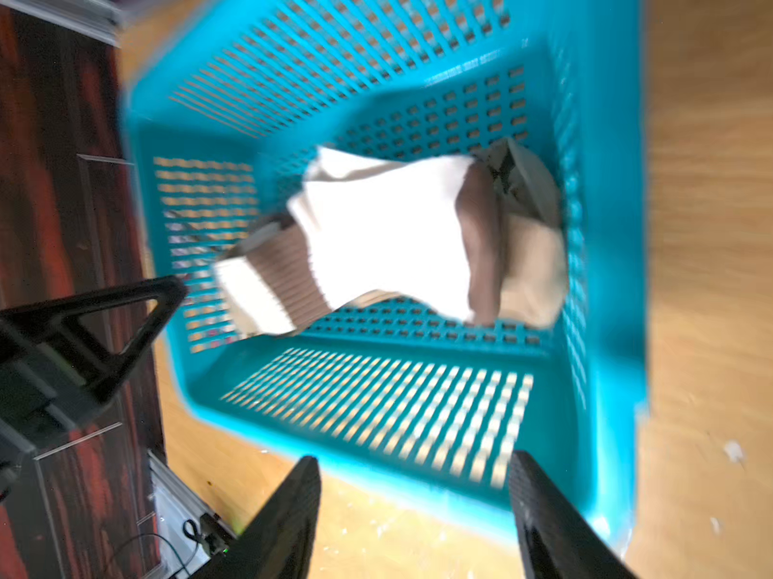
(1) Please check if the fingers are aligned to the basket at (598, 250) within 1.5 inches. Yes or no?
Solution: No.
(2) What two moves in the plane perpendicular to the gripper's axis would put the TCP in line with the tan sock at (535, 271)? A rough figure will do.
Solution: Right by 2 inches and up by 1 inch.
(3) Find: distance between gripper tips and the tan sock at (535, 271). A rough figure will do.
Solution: About 4 inches.
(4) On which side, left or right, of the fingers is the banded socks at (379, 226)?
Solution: Left.
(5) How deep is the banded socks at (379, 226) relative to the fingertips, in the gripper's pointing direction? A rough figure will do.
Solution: About 5 inches.
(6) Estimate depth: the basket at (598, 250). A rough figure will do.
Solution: About 4 inches.
